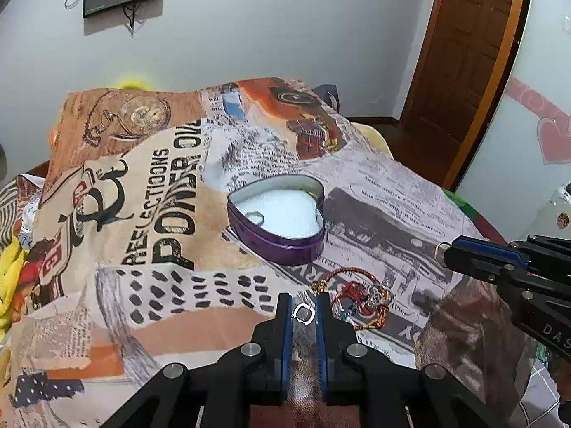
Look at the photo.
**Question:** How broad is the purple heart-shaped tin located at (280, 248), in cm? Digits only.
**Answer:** 9.1

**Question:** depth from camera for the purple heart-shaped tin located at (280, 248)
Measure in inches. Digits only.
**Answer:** 8.5

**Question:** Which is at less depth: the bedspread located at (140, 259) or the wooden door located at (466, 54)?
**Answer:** bedspread

